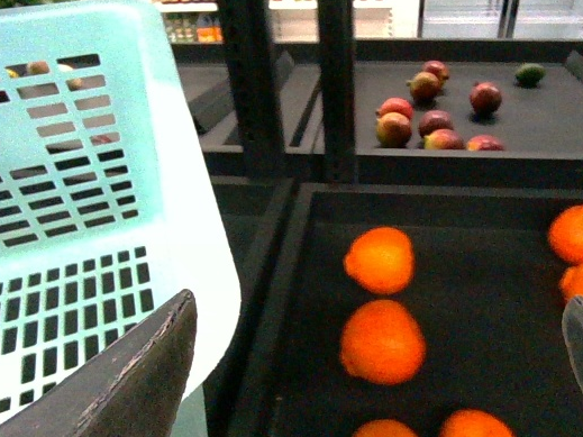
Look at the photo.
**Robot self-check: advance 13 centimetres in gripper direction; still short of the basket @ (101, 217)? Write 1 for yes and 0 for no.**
1

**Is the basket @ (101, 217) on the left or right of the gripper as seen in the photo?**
Left.

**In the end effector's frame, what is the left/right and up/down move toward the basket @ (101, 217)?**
Left by 21.8 centimetres, down by 13.0 centimetres.

